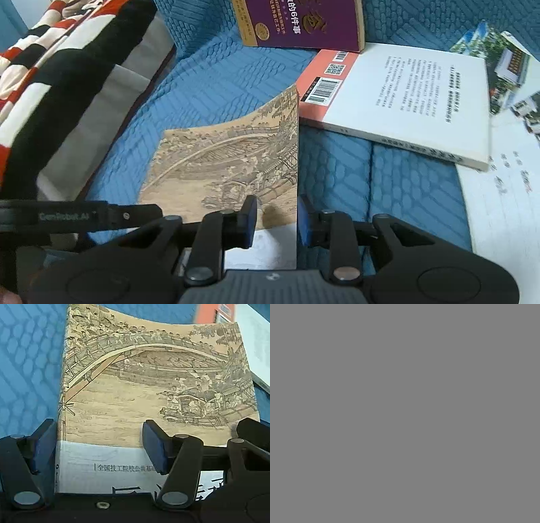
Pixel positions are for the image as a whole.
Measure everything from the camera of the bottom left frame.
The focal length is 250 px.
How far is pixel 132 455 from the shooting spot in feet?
0.59

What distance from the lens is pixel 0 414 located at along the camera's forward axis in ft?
0.54

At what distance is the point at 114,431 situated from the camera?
0.600 feet

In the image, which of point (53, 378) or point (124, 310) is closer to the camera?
point (53, 378)

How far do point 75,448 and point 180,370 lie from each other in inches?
4.61

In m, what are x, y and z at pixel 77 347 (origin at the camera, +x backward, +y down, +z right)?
(-0.193, -0.051, -0.044)

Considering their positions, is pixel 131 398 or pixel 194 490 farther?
pixel 131 398

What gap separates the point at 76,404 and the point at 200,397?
0.11 metres

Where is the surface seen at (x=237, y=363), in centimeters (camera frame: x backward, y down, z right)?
(-24.7, -4.7, 10.6)

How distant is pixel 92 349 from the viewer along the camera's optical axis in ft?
0.65

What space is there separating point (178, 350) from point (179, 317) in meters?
0.08

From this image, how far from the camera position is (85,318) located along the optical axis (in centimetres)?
20.2

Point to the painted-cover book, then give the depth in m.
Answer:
[157, 381], 0.216 m

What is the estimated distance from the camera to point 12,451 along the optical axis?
89 millimetres

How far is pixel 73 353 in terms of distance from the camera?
0.19 meters

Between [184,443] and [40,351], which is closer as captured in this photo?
[184,443]

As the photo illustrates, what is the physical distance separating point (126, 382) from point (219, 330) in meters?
0.13

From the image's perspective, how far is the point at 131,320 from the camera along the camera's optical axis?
0.720 feet
